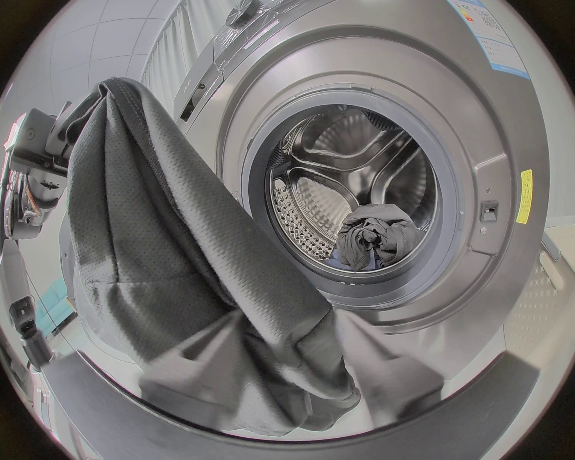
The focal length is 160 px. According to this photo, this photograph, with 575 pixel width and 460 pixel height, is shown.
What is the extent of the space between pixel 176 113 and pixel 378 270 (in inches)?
22.31

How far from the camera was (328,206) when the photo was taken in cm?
51.0

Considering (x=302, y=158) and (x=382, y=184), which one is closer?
(x=382, y=184)

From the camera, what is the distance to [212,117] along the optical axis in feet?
0.731

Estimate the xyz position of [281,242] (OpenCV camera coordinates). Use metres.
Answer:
(-0.016, 0.028, 0.349)

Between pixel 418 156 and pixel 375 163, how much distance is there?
122 mm

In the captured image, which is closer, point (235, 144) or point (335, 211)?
point (235, 144)

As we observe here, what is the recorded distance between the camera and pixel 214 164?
0.909 ft

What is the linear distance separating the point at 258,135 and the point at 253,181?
0.267 feet

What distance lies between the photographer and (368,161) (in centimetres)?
36.7

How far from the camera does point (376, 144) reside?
0.344 m

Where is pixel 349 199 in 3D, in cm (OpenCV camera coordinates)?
(18.7, -9.0, 44.6)

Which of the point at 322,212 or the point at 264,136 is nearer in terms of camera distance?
the point at 264,136

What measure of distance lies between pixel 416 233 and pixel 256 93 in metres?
0.335

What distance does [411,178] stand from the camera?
341 mm

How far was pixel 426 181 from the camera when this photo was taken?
0.324 meters

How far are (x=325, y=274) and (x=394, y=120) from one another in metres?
0.303

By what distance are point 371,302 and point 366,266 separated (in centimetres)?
9.4

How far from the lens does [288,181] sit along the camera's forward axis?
0.556 m

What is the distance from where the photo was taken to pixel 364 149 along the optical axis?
0.364m

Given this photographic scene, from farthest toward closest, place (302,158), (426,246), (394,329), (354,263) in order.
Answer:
(302,158) → (354,263) → (394,329) → (426,246)

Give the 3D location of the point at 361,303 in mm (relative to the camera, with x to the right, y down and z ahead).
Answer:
(124, 124, 233)

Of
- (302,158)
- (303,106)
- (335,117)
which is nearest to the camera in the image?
(303,106)
